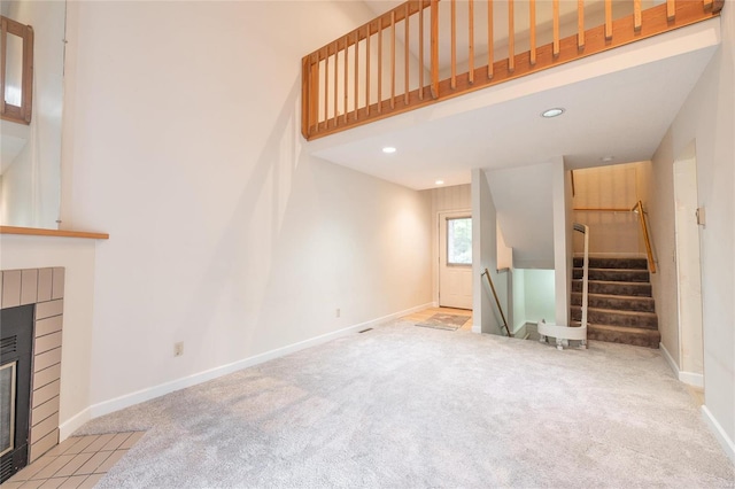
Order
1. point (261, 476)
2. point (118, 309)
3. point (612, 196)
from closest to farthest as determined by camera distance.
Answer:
1. point (261, 476)
2. point (118, 309)
3. point (612, 196)

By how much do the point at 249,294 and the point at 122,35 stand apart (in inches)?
86.2

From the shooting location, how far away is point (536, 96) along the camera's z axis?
2.25 m

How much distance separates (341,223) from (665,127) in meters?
3.35

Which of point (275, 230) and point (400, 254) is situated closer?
point (275, 230)

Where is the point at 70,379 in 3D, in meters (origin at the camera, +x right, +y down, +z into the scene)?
(-1.80, 0.82, 1.91)

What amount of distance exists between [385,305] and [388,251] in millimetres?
842

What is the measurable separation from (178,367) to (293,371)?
2.99 feet

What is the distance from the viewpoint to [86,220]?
80.7 inches

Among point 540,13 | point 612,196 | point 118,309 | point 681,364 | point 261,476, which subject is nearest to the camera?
point 261,476

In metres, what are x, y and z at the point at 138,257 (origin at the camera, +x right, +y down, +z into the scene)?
(-1.66, 0.10, 2.27)

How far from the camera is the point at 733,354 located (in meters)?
1.59

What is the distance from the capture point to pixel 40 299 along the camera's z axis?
1.71m

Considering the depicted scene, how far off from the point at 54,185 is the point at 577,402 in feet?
12.1

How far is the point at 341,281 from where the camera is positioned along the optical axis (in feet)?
13.4

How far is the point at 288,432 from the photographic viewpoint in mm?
1856

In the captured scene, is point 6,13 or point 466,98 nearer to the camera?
point 6,13

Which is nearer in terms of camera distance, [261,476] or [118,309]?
[261,476]

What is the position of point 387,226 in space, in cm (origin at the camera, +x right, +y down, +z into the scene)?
(32, -28, 495)

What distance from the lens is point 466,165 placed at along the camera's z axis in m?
4.07

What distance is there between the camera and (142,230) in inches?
90.4

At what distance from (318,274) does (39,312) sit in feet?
7.81

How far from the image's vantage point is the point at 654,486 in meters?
1.42
